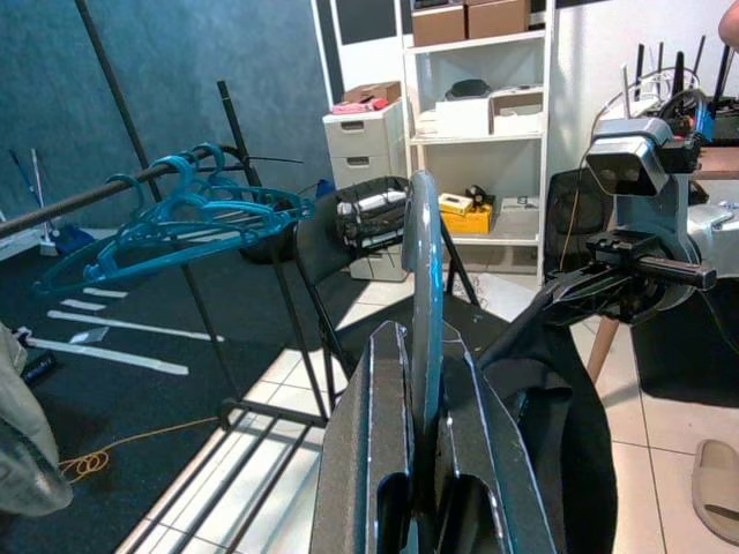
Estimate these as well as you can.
1. distance from camera to the spot at pixel column 356, row 222?
1068 millimeters.
2. Work out how far the spot at pixel column 361, row 463 is from the camera's viewpoint.
66 millimeters.
3. Out of the spot at pixel column 411, row 397 and the spot at pixel column 307, row 284, which is closer in?
The spot at pixel column 411, row 397.
4. Relative to the camera, is the spot at pixel column 464, row 394 nearer than the spot at pixel column 629, row 214? True or false?
True.
5. Guess how far the spot at pixel column 703, row 502 is from the lens.
998 millimeters.
6. What's the straight distance from the spot at pixel column 307, row 284 over to the spot at pixel column 629, row 214?
756 millimeters.
7. What distance is there between the spot at pixel column 361, row 463 and the spot at pixel column 356, row 222?
1013 millimeters.
